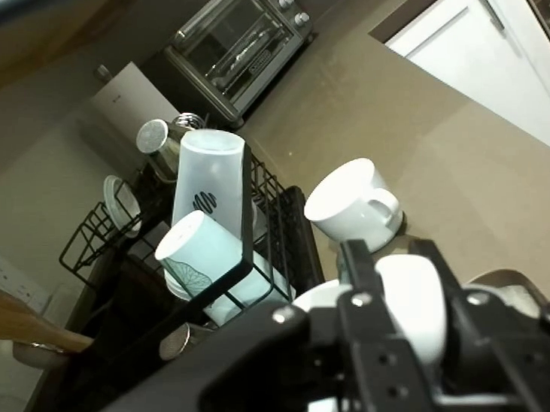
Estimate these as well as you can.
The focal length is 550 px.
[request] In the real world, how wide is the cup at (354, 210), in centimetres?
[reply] Around 8.2 cm, I'd say.
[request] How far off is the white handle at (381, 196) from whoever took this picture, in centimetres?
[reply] 54.2 cm.
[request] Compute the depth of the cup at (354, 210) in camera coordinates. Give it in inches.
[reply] Looks like 21.7 in.
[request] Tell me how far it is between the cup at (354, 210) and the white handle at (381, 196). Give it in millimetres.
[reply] Just about 30 mm.
